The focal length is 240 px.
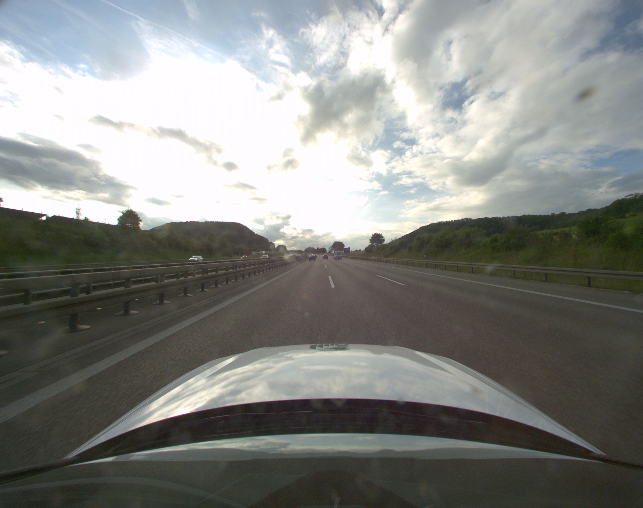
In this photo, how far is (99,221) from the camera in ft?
146

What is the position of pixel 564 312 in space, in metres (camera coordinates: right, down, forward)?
(5.77, 1.44, 5.83)

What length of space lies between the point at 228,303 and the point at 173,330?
9.22 ft

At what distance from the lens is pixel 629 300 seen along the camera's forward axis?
23.3 feet

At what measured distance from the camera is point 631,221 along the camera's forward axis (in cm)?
1426

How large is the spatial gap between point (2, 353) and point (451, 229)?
135ft

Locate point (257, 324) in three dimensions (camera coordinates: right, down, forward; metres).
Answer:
(-1.51, 1.55, 5.26)

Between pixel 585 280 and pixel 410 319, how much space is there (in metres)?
10.9

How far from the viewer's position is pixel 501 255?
2223cm

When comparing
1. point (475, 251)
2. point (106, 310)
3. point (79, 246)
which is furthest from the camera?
point (79, 246)

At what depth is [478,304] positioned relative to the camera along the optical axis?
6.83 metres

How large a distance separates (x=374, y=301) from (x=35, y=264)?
3751 cm

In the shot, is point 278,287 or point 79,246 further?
point 79,246

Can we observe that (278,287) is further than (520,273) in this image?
No

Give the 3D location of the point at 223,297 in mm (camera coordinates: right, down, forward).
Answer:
(-3722, 1621, 8771)

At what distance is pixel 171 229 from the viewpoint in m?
64.5

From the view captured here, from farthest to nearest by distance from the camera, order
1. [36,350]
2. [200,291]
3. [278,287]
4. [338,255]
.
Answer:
[338,255], [278,287], [200,291], [36,350]

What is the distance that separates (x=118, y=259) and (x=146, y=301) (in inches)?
1671

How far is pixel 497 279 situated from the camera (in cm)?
1321

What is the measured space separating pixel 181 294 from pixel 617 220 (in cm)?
2555

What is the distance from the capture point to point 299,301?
25.6 feet

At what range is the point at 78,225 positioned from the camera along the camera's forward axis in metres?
37.6

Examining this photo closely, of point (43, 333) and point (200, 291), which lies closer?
point (43, 333)
